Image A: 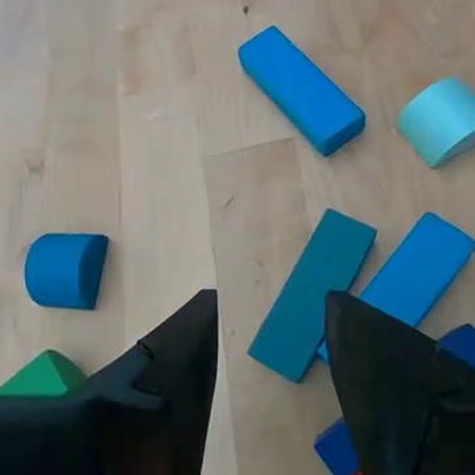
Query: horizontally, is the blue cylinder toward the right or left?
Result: left
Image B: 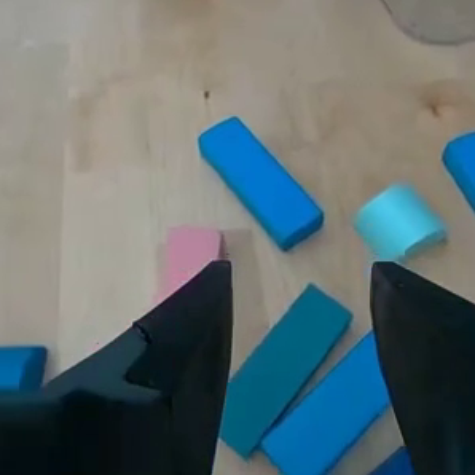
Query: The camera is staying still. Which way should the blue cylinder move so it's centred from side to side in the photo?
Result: left
